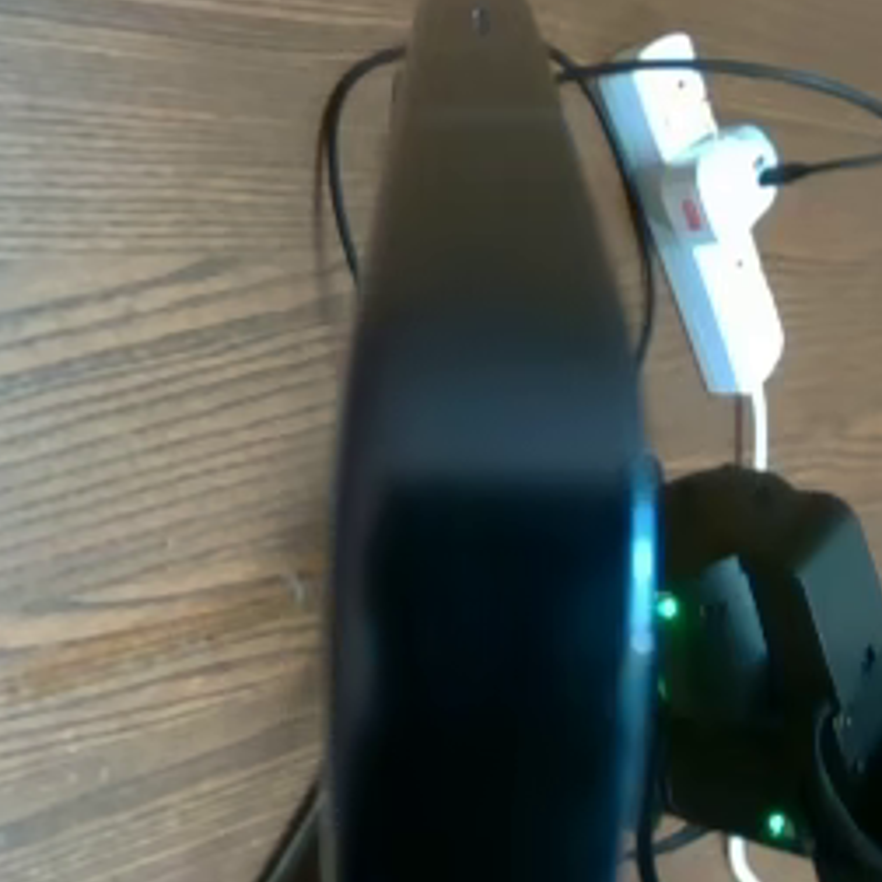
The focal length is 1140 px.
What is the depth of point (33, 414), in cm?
39.5
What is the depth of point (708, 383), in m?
0.675
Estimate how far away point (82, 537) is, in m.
0.409
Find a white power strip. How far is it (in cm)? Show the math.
Pixel: (691, 162)
Edges: (652, 246), (770, 201)
Apparent size = √((770 − 652)² + (246 − 201)²) = 126 px
Real size ≈ 6.6 cm
Depth = focal length × real size / apparent size = 1140 × 6.6 / 126 = 59.7 cm
